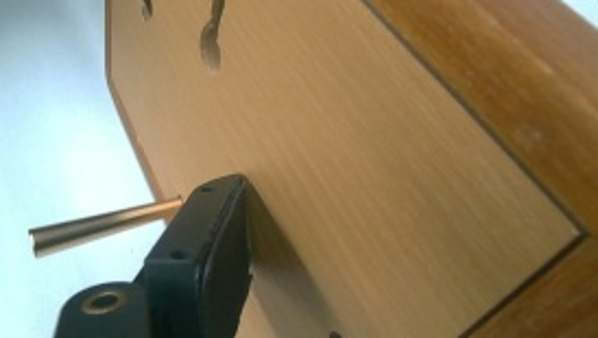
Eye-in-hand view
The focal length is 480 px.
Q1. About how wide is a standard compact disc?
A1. A standard compact disc is about 12 centimetres across.

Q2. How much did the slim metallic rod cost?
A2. The photo doesn't show a price, so I can't tell what the rod cost.

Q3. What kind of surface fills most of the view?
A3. A light wood panel with darker edging

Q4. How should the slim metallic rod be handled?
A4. Grip it gently and keep it steady so it doesn't slip or get bent.

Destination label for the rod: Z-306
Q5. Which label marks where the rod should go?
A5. The rod should go to the place labelled Z-306.

Q6. How much further from the lens than the board @ [385, 131] is the point at [206, 136]? Answer in inches. Round it.
A6. 2 inches

